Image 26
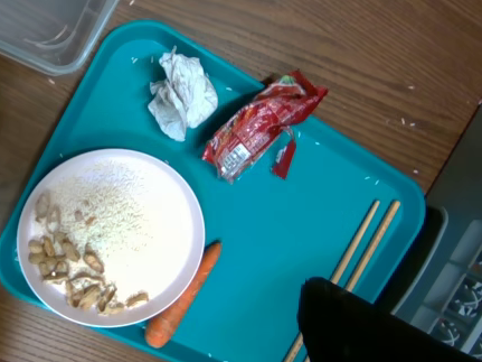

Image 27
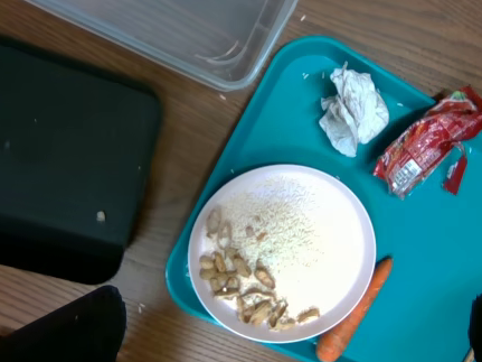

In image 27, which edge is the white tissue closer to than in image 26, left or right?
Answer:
Right
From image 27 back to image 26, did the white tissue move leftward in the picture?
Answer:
Yes
